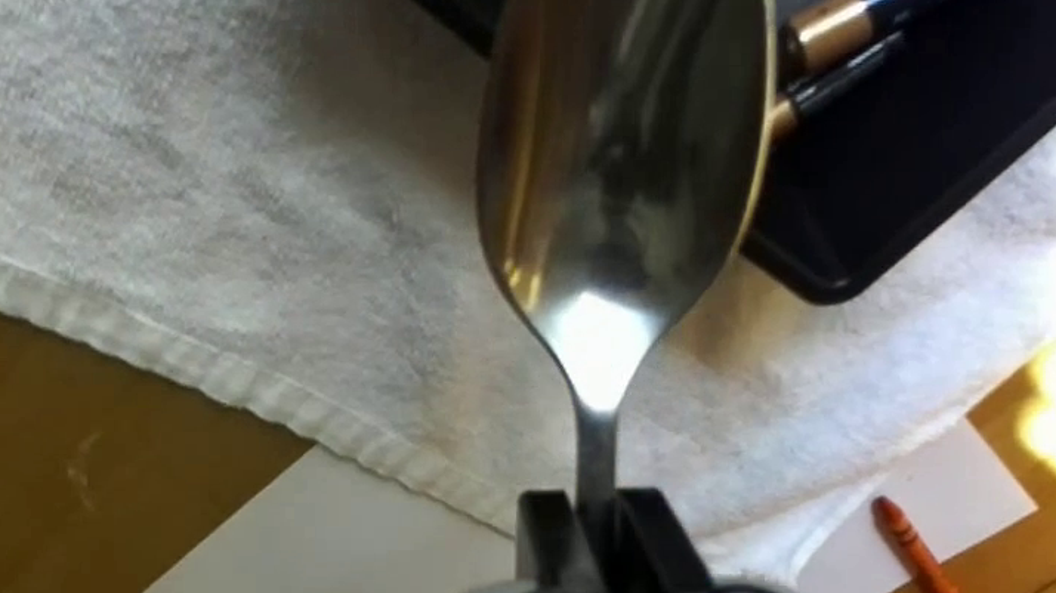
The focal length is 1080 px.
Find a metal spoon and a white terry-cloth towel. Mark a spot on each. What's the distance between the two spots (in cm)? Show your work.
Metal spoon: at (630, 55), depth ≈ 15.2 cm
White terry-cloth towel: at (119, 107), depth ≈ 25.9 cm
Offset across the image ≈ 10.3 cm
Depth offset = 25.9 − 15.2 = 10.7 cm
Distance = √(offset across the image² + depth offset²) = √(10.3² + 10.7²) = 14.9 cm
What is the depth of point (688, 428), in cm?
34.9
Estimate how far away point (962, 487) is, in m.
0.391
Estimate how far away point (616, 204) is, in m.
0.160
